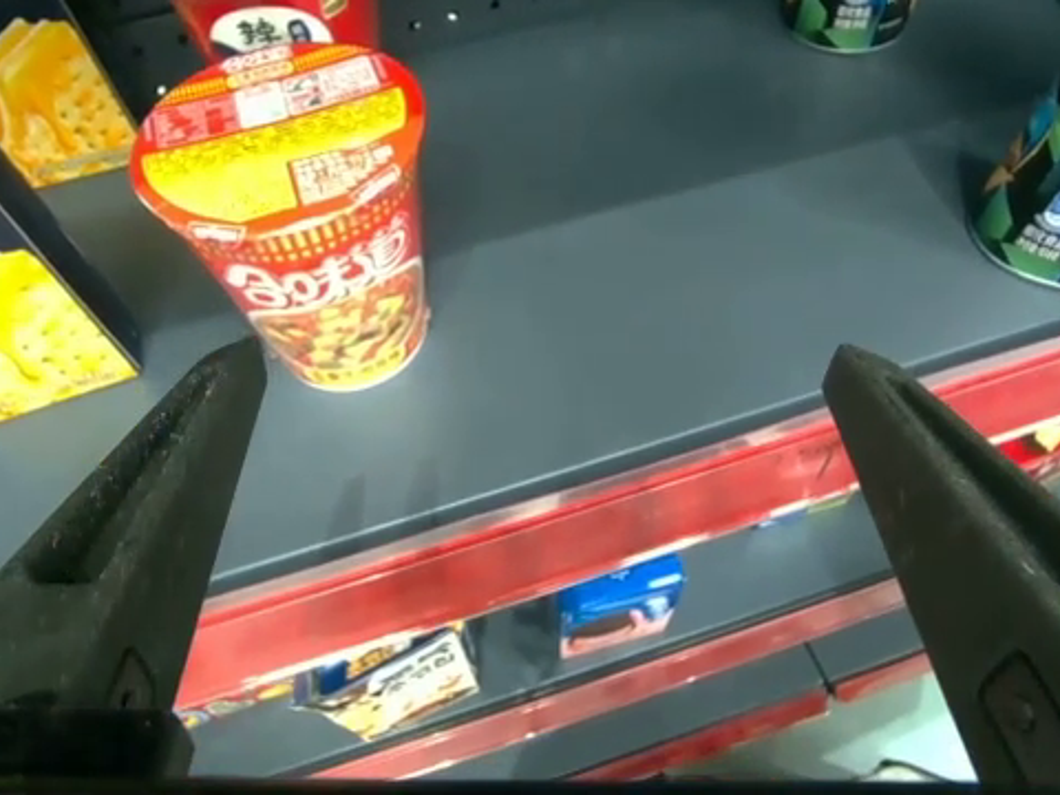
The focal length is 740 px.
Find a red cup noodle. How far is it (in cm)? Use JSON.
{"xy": [301, 210], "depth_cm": 20.8}
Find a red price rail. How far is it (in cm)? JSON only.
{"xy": [668, 520], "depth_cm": 28.9}
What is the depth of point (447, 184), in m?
0.36
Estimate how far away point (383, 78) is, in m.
0.24
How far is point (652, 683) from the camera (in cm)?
65.1
